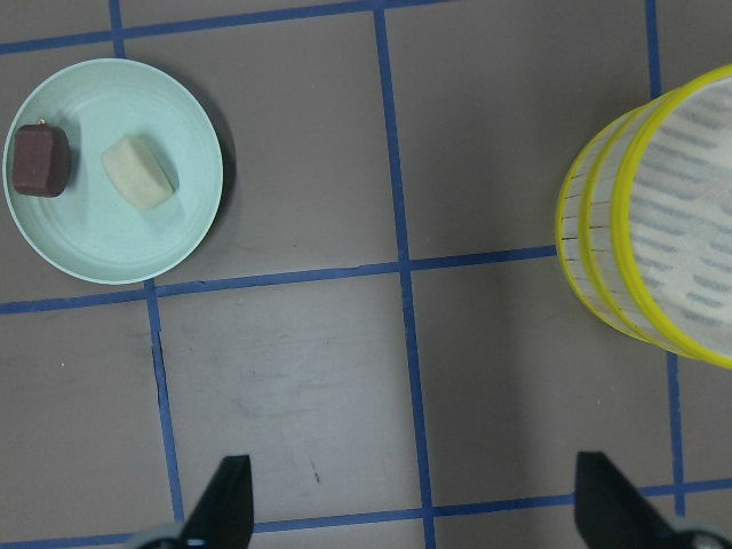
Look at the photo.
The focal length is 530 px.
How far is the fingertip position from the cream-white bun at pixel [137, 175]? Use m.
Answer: It measures 0.39m.
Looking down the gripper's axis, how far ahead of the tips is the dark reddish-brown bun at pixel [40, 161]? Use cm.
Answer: 31cm along the approach axis.
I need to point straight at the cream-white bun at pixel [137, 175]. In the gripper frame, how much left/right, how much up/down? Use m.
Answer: To line the gripper up with the cream-white bun at pixel [137, 175] in its own frame, it should move 0.21m to the left and 0.11m up.
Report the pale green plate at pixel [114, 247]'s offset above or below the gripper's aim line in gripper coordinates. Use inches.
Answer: For the arm to point straight at the pale green plate at pixel [114, 247], its up/down shift in the gripper's own frame is 2in up.
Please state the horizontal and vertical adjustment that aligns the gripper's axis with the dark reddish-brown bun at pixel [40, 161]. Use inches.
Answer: The gripper should go 12in to the left and 5in up.
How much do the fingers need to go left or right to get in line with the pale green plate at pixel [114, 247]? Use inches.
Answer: 10in to the left.
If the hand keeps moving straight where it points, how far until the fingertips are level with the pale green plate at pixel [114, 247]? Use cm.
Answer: Looks like 34cm.
